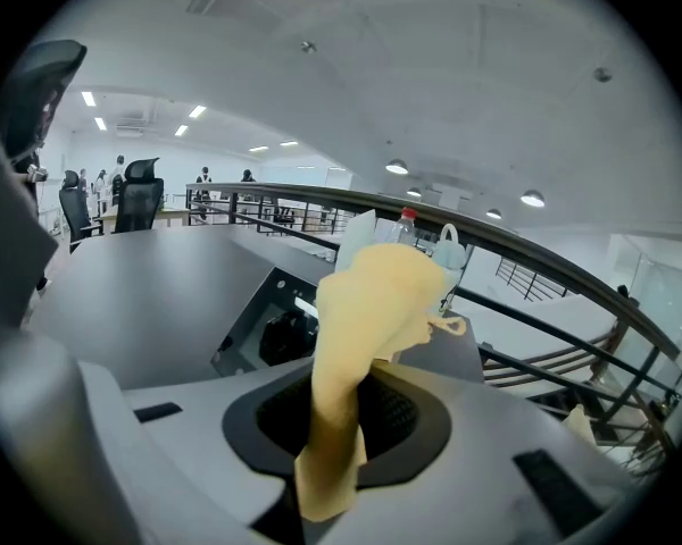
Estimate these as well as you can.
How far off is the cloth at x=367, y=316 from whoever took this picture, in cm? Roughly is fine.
about 9 centimetres
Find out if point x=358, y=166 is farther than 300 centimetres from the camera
yes
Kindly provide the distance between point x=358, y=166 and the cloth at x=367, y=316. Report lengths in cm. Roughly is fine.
about 641 centimetres
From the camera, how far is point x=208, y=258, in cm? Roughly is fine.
about 44 centimetres
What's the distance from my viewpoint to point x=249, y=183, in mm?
about 995 millimetres
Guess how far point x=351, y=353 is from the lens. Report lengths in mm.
about 95 millimetres
